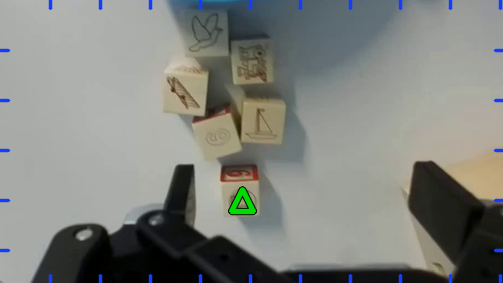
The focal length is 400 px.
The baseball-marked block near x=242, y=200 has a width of 3 cm.
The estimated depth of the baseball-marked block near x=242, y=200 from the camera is 31 cm.
